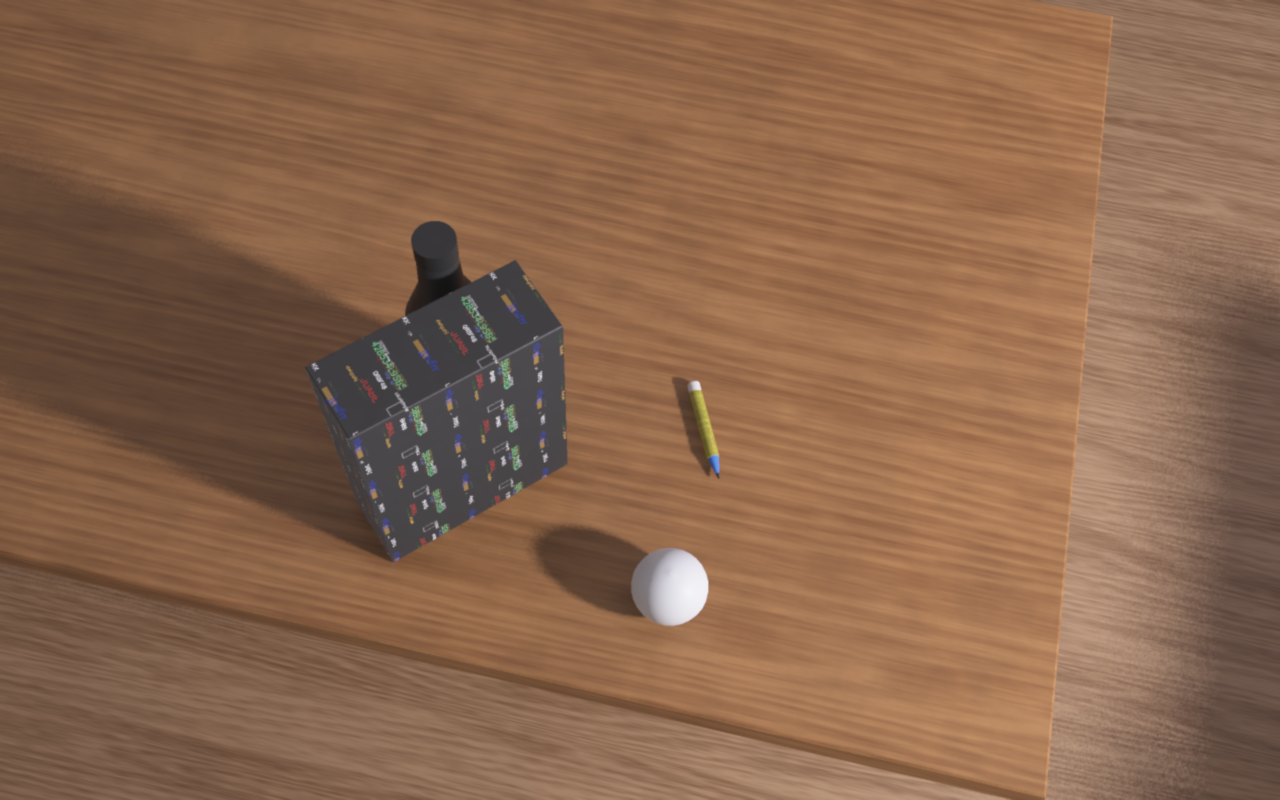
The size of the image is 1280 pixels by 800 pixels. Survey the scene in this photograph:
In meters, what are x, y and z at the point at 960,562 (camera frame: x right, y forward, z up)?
(0.248, 1.052, -0.126)

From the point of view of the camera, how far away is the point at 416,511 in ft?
3.237

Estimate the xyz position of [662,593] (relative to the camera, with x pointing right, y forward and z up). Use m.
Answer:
(0.016, 0.978, -0.139)

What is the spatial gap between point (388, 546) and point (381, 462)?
13.3 centimetres

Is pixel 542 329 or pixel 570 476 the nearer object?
pixel 542 329

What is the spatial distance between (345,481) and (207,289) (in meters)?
0.219

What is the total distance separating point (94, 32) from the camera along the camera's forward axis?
1.267 m

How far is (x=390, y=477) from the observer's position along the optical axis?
0.919 metres

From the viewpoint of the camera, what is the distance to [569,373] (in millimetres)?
1118

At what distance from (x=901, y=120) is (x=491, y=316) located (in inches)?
21.02

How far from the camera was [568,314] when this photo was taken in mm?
1143

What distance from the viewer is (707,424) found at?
1.089 meters

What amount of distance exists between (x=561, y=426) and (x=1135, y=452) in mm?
1088

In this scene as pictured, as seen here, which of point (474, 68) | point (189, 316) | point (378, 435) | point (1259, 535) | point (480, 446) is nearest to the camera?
point (378, 435)

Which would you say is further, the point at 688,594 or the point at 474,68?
the point at 474,68

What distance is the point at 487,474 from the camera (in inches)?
39.62

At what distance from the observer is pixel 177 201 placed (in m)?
1.183

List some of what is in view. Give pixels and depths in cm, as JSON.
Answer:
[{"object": "box", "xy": [448, 408], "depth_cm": 88.8}]
